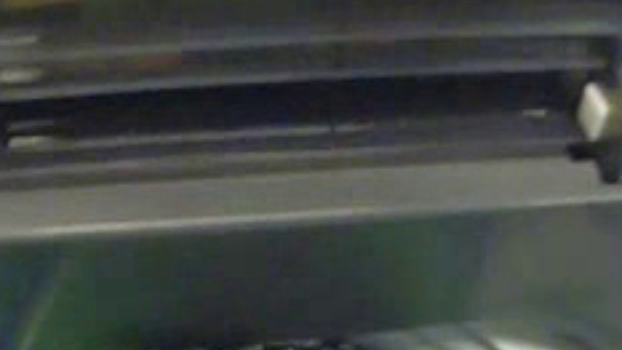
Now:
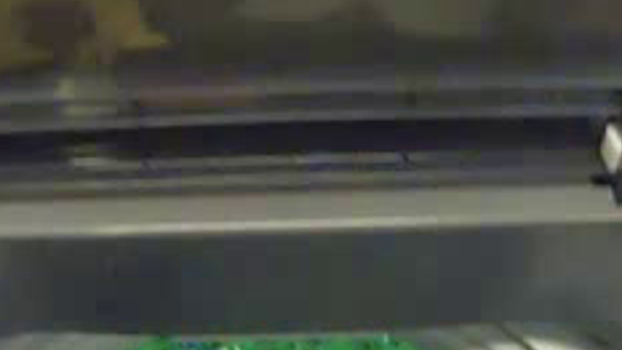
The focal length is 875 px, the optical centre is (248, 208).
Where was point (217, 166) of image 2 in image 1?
[98, 151]
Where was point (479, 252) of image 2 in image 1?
[434, 243]
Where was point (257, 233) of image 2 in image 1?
[149, 235]
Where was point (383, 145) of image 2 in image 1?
[305, 118]
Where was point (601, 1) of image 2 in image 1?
out of view
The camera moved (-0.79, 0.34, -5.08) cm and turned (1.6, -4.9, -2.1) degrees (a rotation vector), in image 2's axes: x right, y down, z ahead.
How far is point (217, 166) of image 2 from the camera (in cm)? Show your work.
In image 1: (98, 151)
Lens distortion: too large to triangulate
Depth by eye ≈ 25.1 cm
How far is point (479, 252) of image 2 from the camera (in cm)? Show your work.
In image 1: (434, 243)
Lens distortion: too large to triangulate
Depth by eye ≈ 24.0 cm
